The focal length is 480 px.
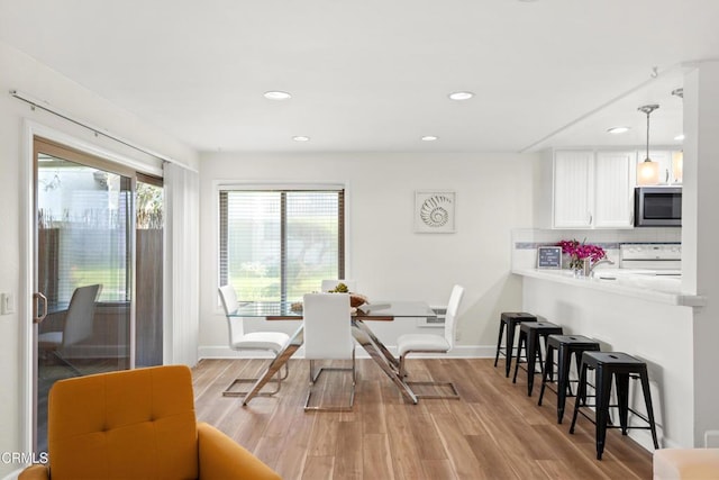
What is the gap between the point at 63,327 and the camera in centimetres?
316

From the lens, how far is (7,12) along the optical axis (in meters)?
2.17

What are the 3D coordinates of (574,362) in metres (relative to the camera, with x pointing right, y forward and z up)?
(1.89, 4.19, -1.08)

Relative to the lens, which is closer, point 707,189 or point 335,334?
point 707,189

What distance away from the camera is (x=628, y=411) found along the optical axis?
338cm

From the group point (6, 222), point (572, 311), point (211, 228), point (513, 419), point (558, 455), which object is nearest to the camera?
point (6, 222)

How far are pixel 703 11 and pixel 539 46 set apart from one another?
2.35 ft

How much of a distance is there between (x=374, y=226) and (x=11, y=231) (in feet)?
12.2

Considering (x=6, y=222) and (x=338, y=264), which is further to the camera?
(x=338, y=264)

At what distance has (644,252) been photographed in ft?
18.3

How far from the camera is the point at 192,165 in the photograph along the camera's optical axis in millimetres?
5422

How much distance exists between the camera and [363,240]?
18.6 feet

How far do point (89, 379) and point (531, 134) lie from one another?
14.0 ft

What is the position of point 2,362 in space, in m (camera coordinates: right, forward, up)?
(-1.90, 2.54, -0.65)

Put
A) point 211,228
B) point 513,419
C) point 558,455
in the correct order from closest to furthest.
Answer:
point 558,455, point 513,419, point 211,228

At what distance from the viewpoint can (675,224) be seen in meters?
5.05

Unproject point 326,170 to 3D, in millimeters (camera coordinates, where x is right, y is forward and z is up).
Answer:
(-396, 5691, 833)

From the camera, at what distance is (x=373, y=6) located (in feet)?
6.93

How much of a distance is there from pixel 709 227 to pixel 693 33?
113cm

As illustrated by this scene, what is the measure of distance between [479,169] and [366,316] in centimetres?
258

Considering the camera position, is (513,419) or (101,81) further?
(513,419)

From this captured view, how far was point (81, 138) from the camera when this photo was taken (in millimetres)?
3217

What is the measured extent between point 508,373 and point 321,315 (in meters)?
2.26
